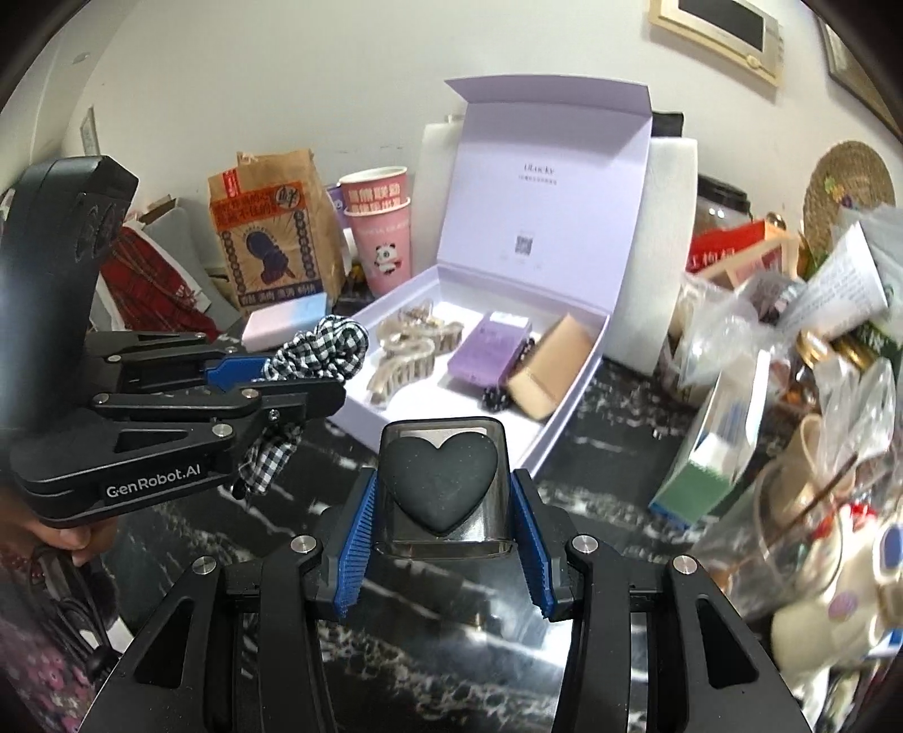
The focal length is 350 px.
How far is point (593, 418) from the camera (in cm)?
30.4
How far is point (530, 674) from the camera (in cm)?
15.6
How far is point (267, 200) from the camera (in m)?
0.356
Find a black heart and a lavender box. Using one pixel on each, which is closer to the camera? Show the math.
Black heart: pixel (437, 487), depth: about 9.6 cm
Lavender box: pixel (550, 164), depth: about 30.4 cm
Comparison: 9.6 < 30.4
Closer: black heart
